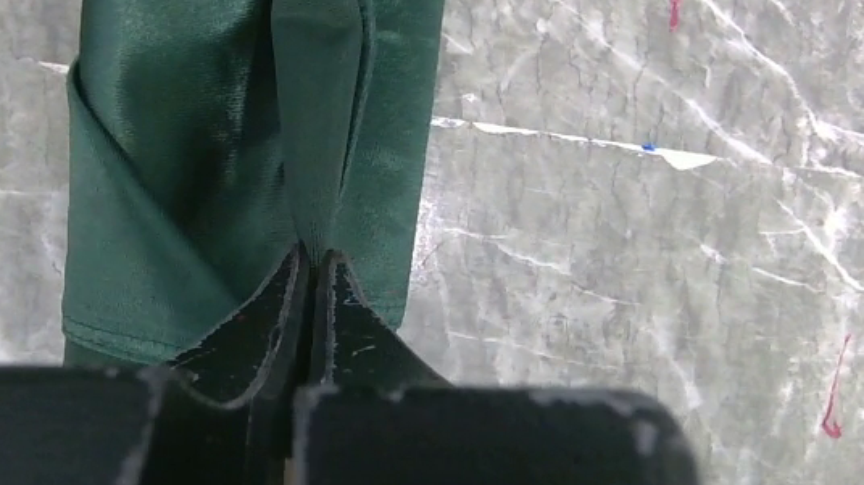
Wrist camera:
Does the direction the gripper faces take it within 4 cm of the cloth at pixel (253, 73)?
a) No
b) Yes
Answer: b
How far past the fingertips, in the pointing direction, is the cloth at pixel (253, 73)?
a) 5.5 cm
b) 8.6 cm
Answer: a
